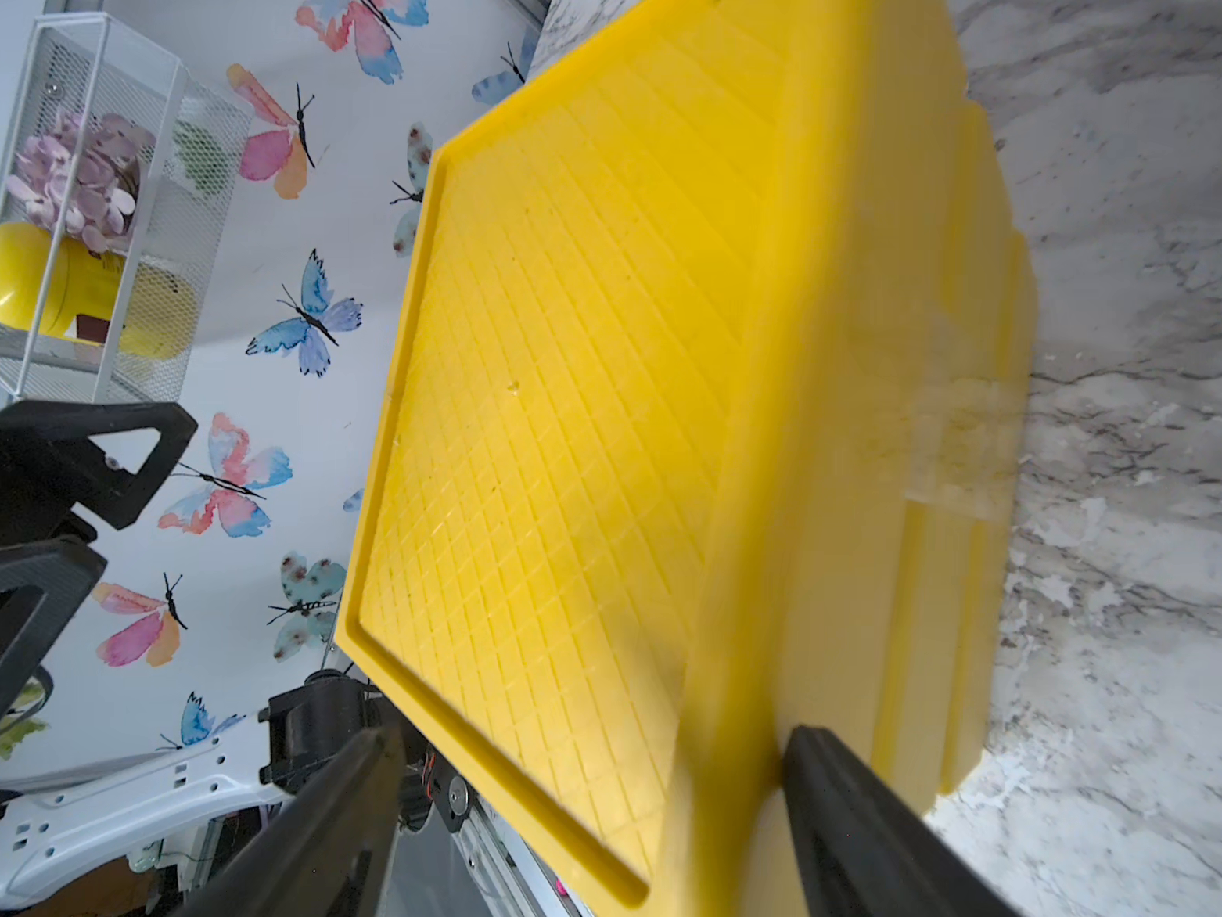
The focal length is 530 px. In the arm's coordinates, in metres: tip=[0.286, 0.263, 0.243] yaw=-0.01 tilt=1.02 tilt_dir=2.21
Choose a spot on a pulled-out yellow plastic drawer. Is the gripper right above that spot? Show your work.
Pulled-out yellow plastic drawer: pixel (680, 545)
Where the gripper would land: (641, 751)
Offset right in the picture ≈ 0.012 m
Offset up in the picture ≈ 0.038 m
Picture right, in the arm's axes = (cos(yaw), sin(yaw)) = (cos(-0.01), sin(-0.01)) = (1.000, -0.010)
Picture up, in the arm's axes = (-sin(yaw), cos(yaw)) = (0.010, 1.000)
Move = offset right * picture right + offset up * picture up = 0.012 * (1.000, -0.010) + 0.038 * (0.010, 1.000) = (0.012, 0.038) m
Target = tip + move = (0.286, 0.263) + (0.012, 0.038) = (0.298, 0.301) m
Length of the move = sqrt(0.012^2 + 0.038^2) = 0.040 m
Lined up (within 0.02 m)? 0.040 >= 0.02, so no
